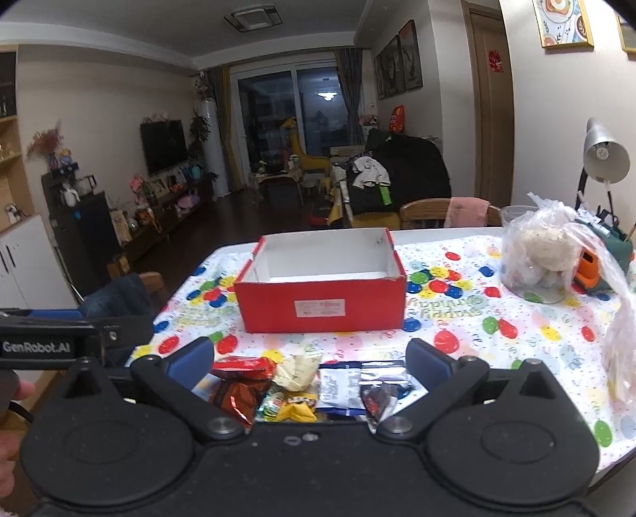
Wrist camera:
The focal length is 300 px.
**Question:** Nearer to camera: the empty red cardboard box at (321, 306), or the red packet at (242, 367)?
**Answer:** red packet

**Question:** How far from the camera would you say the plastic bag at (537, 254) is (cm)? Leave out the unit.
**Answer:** 46.5

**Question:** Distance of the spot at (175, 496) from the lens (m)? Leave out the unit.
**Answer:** 0.035

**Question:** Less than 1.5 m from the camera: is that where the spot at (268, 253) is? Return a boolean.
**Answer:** True

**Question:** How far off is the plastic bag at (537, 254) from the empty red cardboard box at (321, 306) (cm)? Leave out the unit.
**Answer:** 44.3

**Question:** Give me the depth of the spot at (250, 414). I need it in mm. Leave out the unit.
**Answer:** 342

